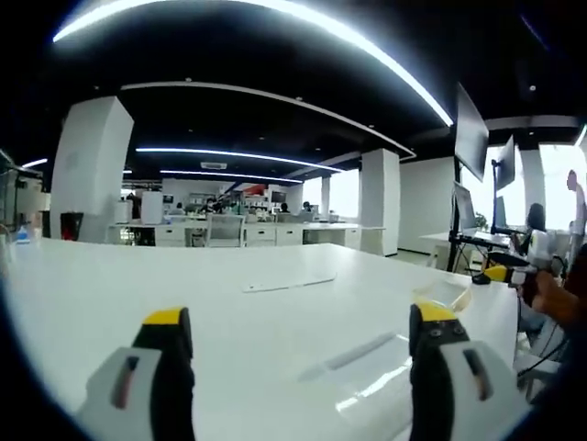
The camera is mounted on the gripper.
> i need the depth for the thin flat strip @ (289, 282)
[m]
around 0.568 m
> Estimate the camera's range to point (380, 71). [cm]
around 179.6 cm
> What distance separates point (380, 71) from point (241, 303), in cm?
around 281.8 cm
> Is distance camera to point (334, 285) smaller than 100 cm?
yes
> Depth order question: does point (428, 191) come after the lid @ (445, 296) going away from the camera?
yes
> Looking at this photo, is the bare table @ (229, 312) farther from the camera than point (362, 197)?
no
